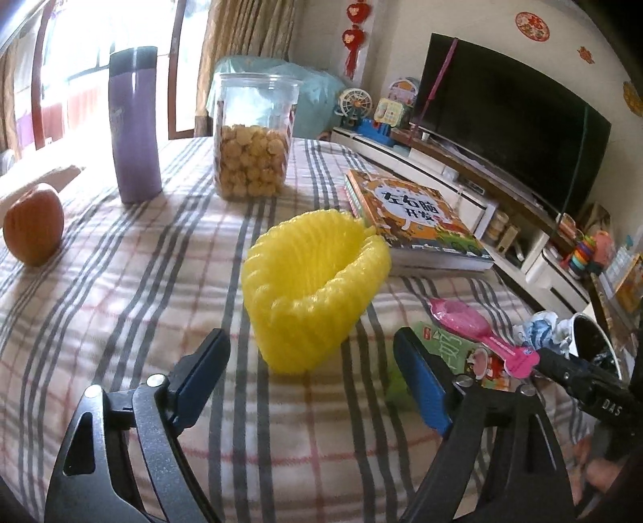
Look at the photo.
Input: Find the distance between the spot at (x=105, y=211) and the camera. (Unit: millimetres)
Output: Around 227 mm.
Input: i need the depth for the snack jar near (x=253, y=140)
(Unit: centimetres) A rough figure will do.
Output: It's roughly 24 cm from the lens.
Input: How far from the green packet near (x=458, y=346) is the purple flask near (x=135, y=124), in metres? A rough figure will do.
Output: Around 0.37 m, point to point.
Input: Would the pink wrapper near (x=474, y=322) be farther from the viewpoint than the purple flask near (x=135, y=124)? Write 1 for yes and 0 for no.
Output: 0
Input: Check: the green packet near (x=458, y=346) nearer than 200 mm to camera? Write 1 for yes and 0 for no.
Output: 1
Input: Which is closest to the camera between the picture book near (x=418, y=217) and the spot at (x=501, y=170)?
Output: The picture book near (x=418, y=217) is closest.
